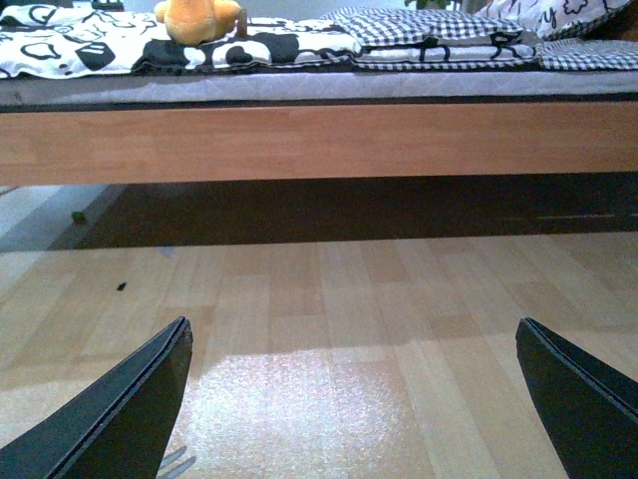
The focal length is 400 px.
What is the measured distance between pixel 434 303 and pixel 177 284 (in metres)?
0.631

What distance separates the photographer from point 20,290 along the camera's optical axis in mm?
973

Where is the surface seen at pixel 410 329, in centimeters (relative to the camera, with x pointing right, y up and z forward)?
(20.1, -18.9, 87.3)

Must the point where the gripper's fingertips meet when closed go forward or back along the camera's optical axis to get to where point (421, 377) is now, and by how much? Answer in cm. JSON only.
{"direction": "forward", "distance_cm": 65.9}

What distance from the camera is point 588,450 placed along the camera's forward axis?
78 mm

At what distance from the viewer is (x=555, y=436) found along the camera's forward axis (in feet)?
0.286

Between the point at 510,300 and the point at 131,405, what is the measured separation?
3.309 ft

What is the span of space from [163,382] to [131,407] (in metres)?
0.011

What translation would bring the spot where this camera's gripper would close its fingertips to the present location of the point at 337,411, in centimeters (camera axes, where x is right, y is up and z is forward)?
(2.5, -27.2, 59.3)

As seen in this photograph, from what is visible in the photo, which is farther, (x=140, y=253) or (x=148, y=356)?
(x=140, y=253)

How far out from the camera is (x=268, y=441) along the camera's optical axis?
64.2cm

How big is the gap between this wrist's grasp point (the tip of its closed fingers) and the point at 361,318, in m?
0.820

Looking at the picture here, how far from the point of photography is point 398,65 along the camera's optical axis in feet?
2.897

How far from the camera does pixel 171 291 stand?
97.3cm

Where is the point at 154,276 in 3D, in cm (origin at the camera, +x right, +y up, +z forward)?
(-42.5, -8.5, 102.1)

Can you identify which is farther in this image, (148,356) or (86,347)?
(86,347)

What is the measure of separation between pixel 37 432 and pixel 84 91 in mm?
974

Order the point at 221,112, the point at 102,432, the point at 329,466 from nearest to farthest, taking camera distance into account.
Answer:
the point at 102,432
the point at 329,466
the point at 221,112

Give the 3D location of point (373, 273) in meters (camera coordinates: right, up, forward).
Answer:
(0.142, -0.078, 1.032)

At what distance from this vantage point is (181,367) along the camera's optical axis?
0.095m

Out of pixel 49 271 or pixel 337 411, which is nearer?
pixel 337 411

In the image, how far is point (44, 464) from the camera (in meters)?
0.058

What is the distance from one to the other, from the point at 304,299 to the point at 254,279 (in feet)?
0.485

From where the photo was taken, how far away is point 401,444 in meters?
0.635

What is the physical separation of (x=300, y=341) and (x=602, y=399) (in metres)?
0.796

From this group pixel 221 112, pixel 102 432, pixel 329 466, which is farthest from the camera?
pixel 221 112

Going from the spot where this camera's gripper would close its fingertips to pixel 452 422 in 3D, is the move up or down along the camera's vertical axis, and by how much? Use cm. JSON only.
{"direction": "down", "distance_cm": 28.0}
